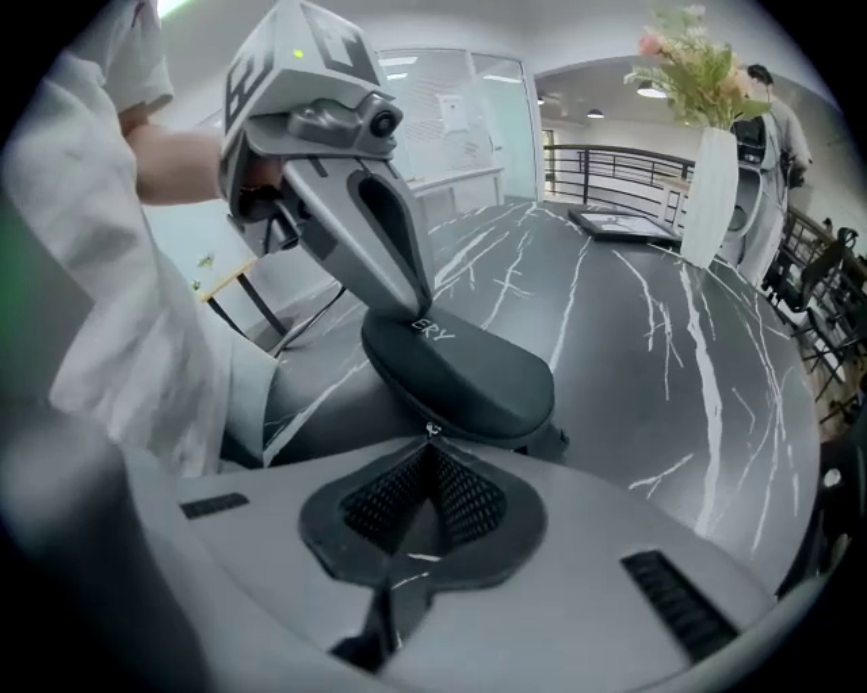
(1) How wide does the hand have to open to take the case at pixel (466, 379)? (in cm)
Solution: approx. 5.7cm
